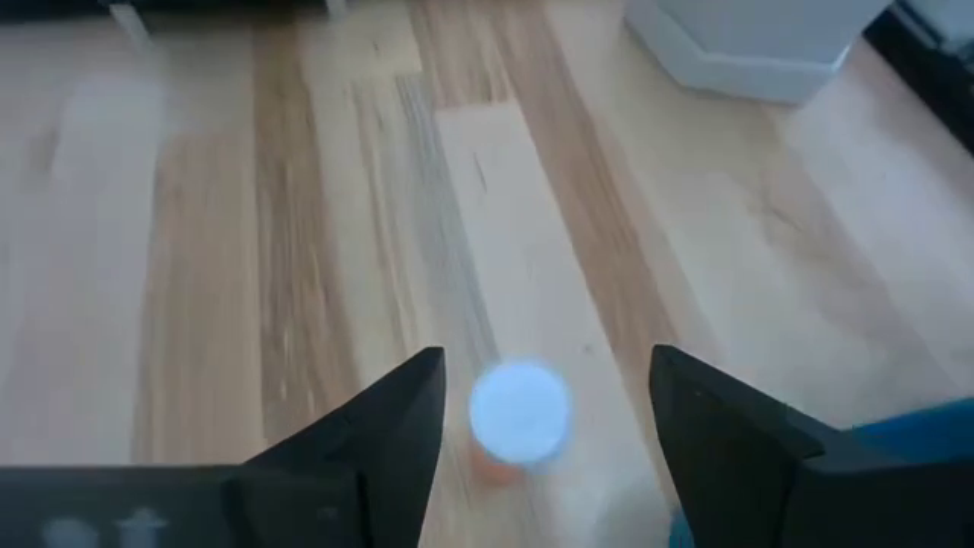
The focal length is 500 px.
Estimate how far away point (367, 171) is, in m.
0.232
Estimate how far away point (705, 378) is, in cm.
8.3
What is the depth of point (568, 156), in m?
0.244
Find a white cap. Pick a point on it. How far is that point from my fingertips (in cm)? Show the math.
Where the fingertips would meet: at (536, 360), depth ~ 10.9 cm
White cap: at (522, 398), depth ~ 11.9 cm
Forward = object depth - fingertip depth = 11.9 - 10.9 = 1.0 cm
Right of the fingertips ~ -0.2 cm
Down from the fingertips ~ 1.1 cm
Distance = sqrt(forward**2 + right**2 + down**2) = sqrt(1.0**2 + (-0.2)**2 + 1.1**2) = 1.5 cm
